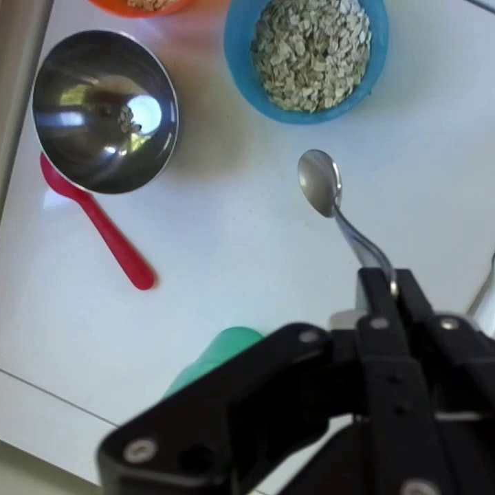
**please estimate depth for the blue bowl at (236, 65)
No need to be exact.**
15 in

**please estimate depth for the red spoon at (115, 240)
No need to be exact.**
18 in

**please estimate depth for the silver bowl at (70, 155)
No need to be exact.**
16 in

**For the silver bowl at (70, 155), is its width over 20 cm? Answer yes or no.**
No

